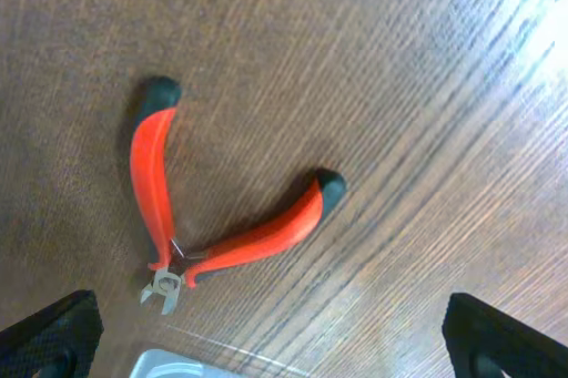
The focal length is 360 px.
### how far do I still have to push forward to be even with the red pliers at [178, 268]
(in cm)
The forward offset of the red pliers at [178, 268] from the gripper's fingertips along the gripper's axis is 5.9 cm.

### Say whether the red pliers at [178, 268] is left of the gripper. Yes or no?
Yes.

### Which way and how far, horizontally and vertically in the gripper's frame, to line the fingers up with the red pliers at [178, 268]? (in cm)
In the end effector's frame, pointing the fingers straight at the red pliers at [178, 268] calls for a shift of 4.1 cm left and 3.4 cm down.

